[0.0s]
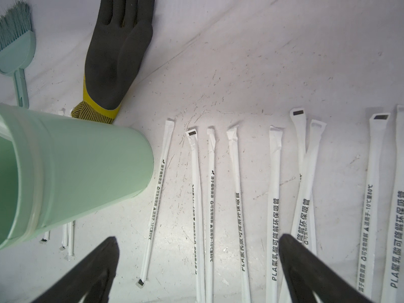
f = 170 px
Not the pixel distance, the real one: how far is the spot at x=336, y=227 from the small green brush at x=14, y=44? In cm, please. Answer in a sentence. It comes to 61.1 centimetres.
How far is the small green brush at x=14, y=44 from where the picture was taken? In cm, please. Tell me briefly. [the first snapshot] Depth: 32.5 centimetres.
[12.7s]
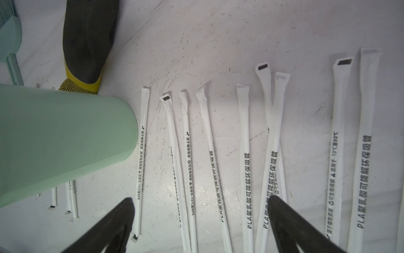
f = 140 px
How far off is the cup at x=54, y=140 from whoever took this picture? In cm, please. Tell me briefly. Depth: 12.8 centimetres.
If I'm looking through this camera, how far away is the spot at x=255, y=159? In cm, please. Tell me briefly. 17.6 centimetres.
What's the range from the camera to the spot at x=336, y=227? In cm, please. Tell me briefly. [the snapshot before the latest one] Close to 19.4 centimetres.
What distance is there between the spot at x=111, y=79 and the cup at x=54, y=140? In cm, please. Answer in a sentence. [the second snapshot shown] My estimate is 13.6 centimetres.
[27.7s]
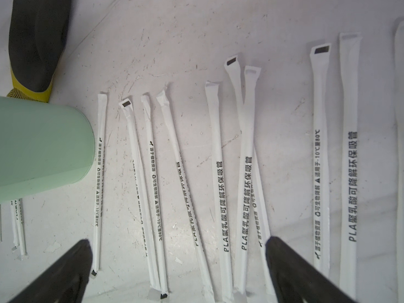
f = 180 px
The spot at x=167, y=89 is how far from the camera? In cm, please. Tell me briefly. 20.8 centimetres from the camera.
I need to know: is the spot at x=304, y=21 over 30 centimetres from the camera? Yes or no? no
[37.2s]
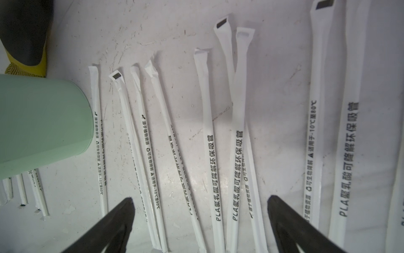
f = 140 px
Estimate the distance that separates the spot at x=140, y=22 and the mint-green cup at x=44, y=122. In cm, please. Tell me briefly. approx 14.3 centimetres
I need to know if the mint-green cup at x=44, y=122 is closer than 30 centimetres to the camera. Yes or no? yes
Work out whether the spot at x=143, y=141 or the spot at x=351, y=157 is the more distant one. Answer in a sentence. The spot at x=143, y=141 is the more distant one.
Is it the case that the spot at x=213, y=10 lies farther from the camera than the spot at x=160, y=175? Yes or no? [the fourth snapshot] no
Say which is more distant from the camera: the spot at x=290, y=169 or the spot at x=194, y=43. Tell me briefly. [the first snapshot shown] the spot at x=194, y=43
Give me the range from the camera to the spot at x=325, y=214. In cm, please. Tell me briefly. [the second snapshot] Somewhere near 15.9 centimetres.
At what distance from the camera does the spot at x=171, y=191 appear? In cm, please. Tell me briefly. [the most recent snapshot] About 17.6 centimetres.
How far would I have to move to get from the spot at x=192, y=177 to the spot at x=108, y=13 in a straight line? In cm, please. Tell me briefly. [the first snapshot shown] roughly 26.6 centimetres
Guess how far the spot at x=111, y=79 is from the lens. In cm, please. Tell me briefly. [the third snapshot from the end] Roughly 23.5 centimetres from the viewpoint.
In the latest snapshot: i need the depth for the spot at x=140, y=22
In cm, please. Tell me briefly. Around 15.5 centimetres.
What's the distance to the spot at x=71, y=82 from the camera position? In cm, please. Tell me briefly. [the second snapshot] Maybe 25.0 centimetres.
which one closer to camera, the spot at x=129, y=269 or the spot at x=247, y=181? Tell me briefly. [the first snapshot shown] Looks like the spot at x=247, y=181.
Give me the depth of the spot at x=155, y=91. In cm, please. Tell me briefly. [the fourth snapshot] Maybe 15.7 centimetres.
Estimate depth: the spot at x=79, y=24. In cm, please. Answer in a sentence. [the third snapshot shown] That's 22.3 centimetres.
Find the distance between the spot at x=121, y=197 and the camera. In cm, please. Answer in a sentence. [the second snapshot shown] I'd say 24.5 centimetres.
